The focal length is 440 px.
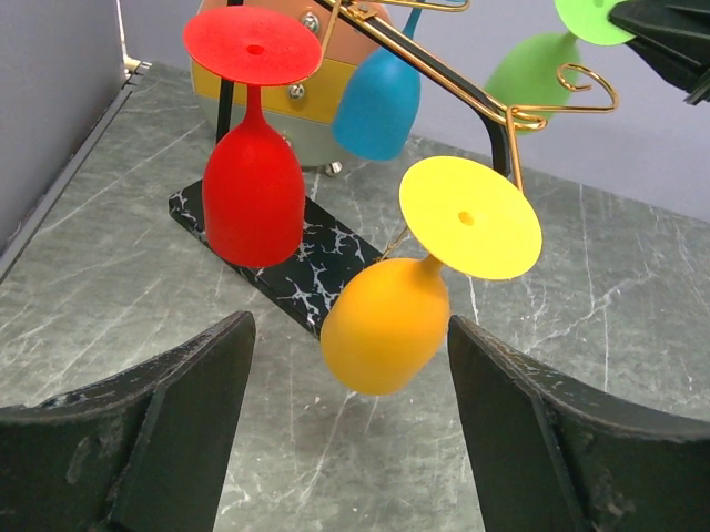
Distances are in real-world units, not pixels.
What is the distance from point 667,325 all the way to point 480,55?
1.615ft

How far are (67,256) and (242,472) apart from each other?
11.00 inches

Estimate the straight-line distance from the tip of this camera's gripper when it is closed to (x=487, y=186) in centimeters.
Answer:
11.9

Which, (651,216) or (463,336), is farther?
(651,216)

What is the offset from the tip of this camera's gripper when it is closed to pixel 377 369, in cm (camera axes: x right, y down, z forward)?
(1.5, 4.9, 14.3)

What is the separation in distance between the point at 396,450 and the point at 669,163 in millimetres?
740

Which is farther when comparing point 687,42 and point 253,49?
point 687,42

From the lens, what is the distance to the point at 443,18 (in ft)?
1.99

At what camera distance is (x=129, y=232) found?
18.68 inches

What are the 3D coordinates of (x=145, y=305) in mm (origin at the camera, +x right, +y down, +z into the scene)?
(-208, 36, 431)

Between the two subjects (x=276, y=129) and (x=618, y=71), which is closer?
(x=276, y=129)

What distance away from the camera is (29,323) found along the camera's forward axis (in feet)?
1.28

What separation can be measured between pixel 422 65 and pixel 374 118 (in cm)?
13.2

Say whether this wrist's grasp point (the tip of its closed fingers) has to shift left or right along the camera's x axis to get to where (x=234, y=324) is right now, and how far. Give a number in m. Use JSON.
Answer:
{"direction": "left", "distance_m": 0.037}

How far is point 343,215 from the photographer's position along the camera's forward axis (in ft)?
1.92

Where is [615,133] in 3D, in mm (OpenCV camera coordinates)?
(448, -232, 737)

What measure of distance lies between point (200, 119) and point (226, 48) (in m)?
0.43

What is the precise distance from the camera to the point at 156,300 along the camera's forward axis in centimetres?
43.7

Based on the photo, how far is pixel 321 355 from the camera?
17.90 inches

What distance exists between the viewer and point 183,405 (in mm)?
92

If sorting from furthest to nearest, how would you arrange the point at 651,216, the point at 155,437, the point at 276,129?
the point at 651,216 > the point at 276,129 > the point at 155,437

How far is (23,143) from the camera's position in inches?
18.11

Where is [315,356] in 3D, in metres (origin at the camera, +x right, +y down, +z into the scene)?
(-0.040, 0.091, 0.453)

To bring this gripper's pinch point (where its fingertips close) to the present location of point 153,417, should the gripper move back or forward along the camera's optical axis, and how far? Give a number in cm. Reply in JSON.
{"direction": "back", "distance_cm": 7.1}

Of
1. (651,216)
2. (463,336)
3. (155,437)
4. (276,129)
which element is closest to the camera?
(155,437)

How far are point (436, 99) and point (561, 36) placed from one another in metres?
0.36

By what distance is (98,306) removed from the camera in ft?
1.36
